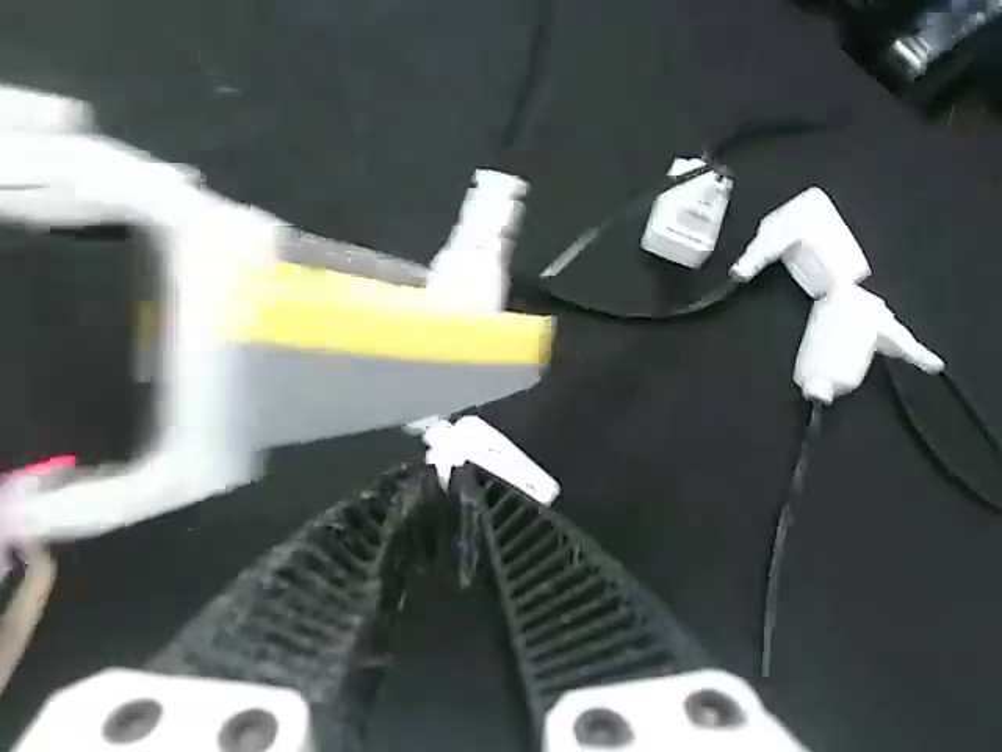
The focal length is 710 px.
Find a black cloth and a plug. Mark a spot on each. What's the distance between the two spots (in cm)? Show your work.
Black cloth: at (346, 116), depth: about 34.4 cm
Plug: at (805, 234), depth: about 35.2 cm
Difference in the image plane: about 23.1 cm
Depth difference = 35.2 - 34.4 = 0.8 cm
Straight-line distance = sqrt(difference in the image plane^2 + depth difference^2) = sqrt(23.1^2 + 0.8^2) = 23.1 cm
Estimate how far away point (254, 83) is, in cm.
34.1
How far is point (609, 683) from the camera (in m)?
0.08
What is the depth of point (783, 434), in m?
0.33
